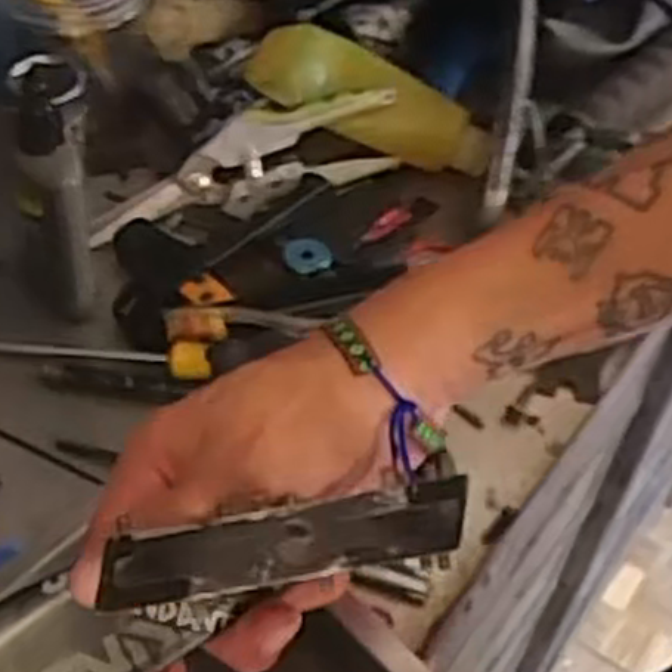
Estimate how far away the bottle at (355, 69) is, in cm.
69.6
